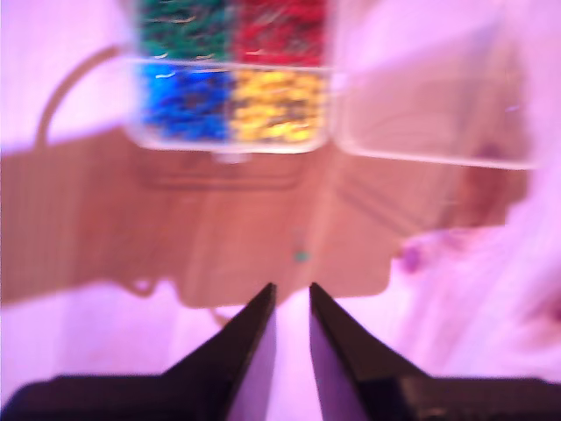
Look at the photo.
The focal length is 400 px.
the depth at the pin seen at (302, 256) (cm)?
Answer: 16.3 centimeters
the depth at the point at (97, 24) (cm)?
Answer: 13.1 centimeters
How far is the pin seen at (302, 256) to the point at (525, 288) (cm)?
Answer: 10.3 centimeters
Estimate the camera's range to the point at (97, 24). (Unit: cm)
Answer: 13.1 centimeters
